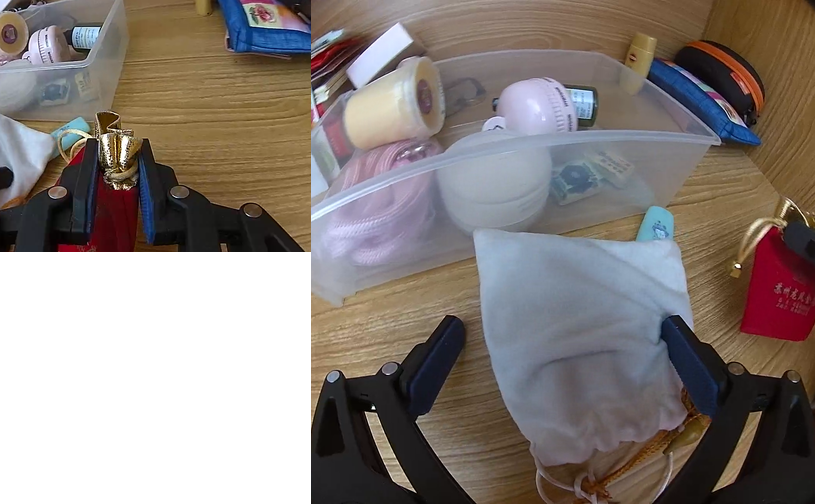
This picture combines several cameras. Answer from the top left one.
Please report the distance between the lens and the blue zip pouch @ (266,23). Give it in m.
0.20 m
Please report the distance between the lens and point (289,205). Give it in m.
0.15 m
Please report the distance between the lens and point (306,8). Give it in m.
0.18 m
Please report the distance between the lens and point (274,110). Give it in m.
0.20 m
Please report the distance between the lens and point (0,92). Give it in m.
0.20 m
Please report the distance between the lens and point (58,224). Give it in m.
0.07 m
